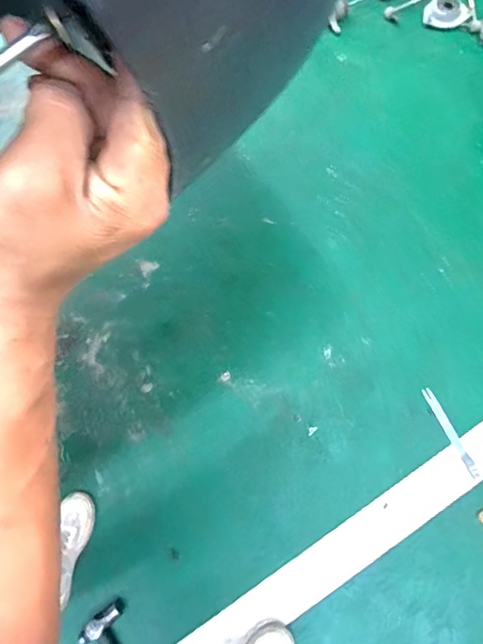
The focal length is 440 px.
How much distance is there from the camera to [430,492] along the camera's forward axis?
1.07 m

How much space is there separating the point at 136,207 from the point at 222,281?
1095mm

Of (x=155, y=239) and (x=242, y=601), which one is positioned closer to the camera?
(x=242, y=601)

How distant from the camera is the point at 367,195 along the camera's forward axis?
131.5 centimetres

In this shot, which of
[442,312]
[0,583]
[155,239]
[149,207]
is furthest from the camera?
[155,239]

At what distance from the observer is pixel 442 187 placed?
1.29m

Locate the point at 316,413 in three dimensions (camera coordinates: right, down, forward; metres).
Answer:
(0.192, 0.234, 1.134)

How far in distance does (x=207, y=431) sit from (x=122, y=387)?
258 millimetres

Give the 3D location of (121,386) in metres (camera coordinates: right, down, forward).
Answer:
(-0.323, 0.171, 1.182)

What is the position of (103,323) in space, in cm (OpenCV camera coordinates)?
(-39.1, 0.4, 124.2)

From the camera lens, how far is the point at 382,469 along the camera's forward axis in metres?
1.10

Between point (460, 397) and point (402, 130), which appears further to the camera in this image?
point (402, 130)

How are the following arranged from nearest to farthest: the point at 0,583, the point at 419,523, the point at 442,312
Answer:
the point at 0,583
the point at 419,523
the point at 442,312

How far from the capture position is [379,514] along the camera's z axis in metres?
1.05

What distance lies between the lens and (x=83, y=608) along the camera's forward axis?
103.5cm

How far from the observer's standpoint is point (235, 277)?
4.193ft

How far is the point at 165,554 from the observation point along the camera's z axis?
104.8cm

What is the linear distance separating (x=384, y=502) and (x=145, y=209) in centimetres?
106.7

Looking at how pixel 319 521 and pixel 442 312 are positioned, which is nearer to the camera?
pixel 319 521

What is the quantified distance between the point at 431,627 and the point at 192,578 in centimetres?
54.4

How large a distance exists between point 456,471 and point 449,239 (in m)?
0.62

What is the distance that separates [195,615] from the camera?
38.98 inches

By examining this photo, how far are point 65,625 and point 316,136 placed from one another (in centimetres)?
146.7
